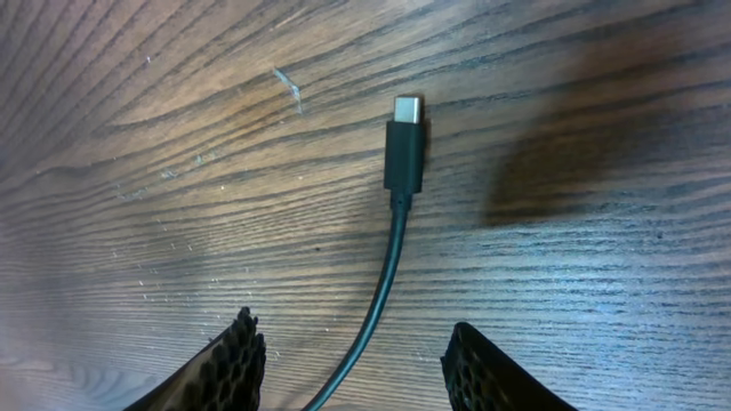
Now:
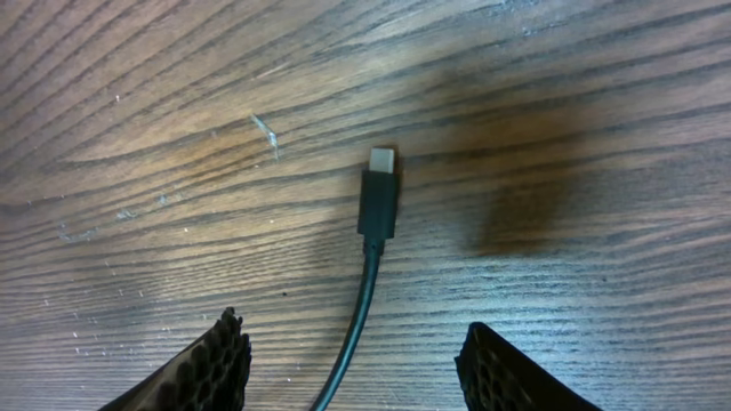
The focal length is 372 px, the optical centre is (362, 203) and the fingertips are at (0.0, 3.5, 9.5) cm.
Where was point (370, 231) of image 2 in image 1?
[396, 185]
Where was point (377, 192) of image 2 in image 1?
[402, 145]
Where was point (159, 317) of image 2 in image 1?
[208, 269]
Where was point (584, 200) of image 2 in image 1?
[639, 146]
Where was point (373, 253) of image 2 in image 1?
[400, 209]
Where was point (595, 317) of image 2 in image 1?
[646, 278]
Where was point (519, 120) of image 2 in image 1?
[561, 55]
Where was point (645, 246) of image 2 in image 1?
[715, 198]
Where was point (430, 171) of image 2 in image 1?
[459, 119]
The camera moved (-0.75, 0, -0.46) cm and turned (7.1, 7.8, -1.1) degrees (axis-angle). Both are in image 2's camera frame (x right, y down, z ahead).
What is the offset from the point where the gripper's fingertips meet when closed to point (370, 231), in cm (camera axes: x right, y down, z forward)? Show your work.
Same point in image 1: (396, 185)
Lens distortion: small
With the camera's turn undone = (396, 185) rotated by (-7.1, -7.8, 1.1) degrees = (345, 231)
Parallax in x = 345 − 370 = -25 px
Pixels from centre = 345 − 362 = -17 px
Depth = (focal length × move right − pixels from centre × move ahead) ÷ parallax = (372 × (-0.75) − (-17) × (-0.46)) ÷ (-25) = (-279 − 7.82) ÷ (-25) = -286.82 ÷ (-25) = 11.5 cm
Right of the camera = (x − centre x) × depth ÷ focal length = (370 − 362) × 11.5 ÷ 372 = 0.2 cm
Down from the camera = (y − centre y) × depth ÷ focal length = (231 − 203) × 11.5 ÷ 372 = 0.9 cm
From the fingertips = (right, down, depth) − fingertips = (0.2, 0.9, 11.5) − (0.0, 3.5, 9.5) = (0.2, -2.6, 2.0) cm
Between the fingers? no
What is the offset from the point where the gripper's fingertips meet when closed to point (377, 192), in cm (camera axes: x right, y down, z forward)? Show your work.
Same point in image 1: (402, 145)
Lens distortion: small
With the camera's turn undone = (402, 145) rotated by (-7.1, -7.8, 1.1) degrees = (352, 192)
Parallax in x = 352 − 377 = -25 px
Pixels from centre = 352 − 362 = -10 px
Depth = (focal length × move right − pixels from centre × move ahead) ÷ parallax = (372 × (-0.75) − (-10) × (-0.46)) ÷ (-25) = (-279 − 4.6) ÷ (-25) = -283.6 ÷ (-25) = 11.3 cm
Right of the camera = (x − centre x) × depth ÷ focal length = (377 − 362) × 11.3 ÷ 372 = 0.5 cm
Down from the camera = (y − centre y) × depth ÷ focal length = (192 − 203) × 11.3 ÷ 372 = -0.3 cm
From the fingertips = (right, down, depth) − fingertips = (0.5, -0.3, 11.3) − (0.0, 3.5, 9.5) = (0.5, -3.8, 1.8) cm
Between the fingers? no
